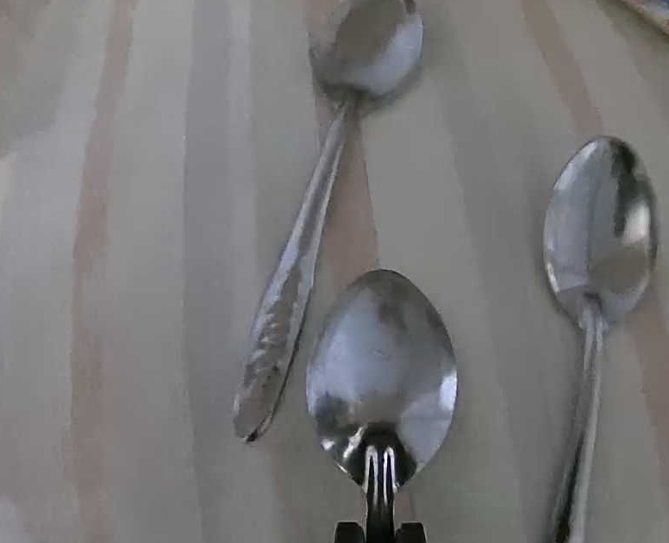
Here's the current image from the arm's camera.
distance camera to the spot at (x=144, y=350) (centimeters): 15
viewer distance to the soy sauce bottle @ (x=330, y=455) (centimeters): no soy sauce bottle in view
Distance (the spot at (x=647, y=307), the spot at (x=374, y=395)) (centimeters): 9
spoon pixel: (x=383, y=378)
